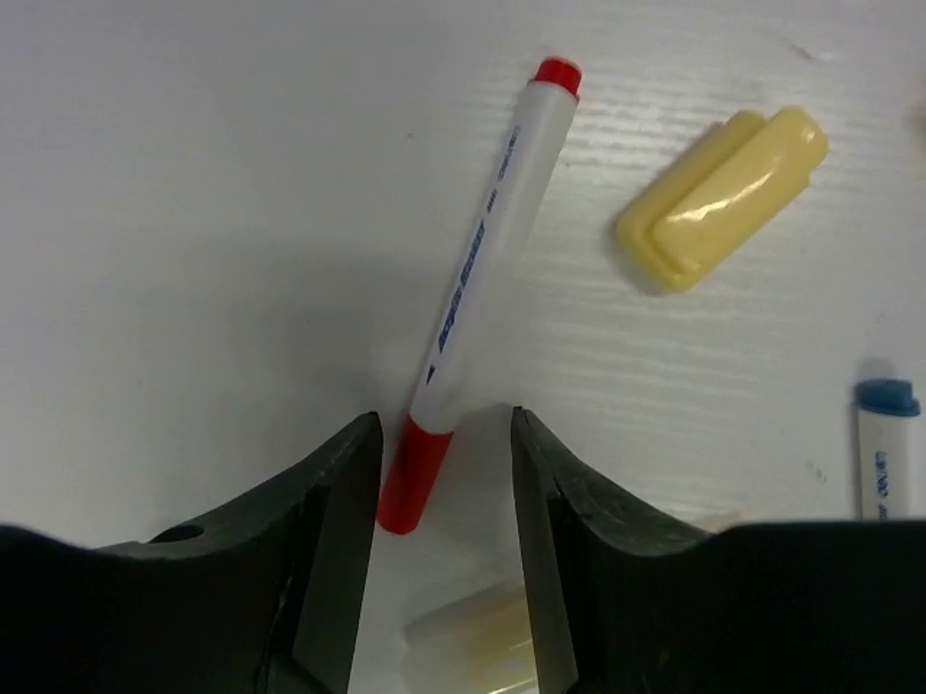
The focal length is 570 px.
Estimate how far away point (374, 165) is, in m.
0.141
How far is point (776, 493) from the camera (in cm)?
15.7
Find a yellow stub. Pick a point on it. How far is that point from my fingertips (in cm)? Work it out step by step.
Where the fingertips would meet: pixel (445, 425), depth: about 14.9 cm
Yellow stub: pixel (754, 162), depth: about 12.6 cm
Forward = object depth - fingertip depth = 12.6 - 14.9 = -2.3 cm
Right of the fingertips: about 7.0 cm
Down from the fingertips: about -6.1 cm
Total distance = sqrt(forward^2 + right^2 + down^2) = sqrt((-2.3)^2 + 7.0^2 + (-6.1)^2) = 9.6 cm
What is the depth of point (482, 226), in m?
0.143
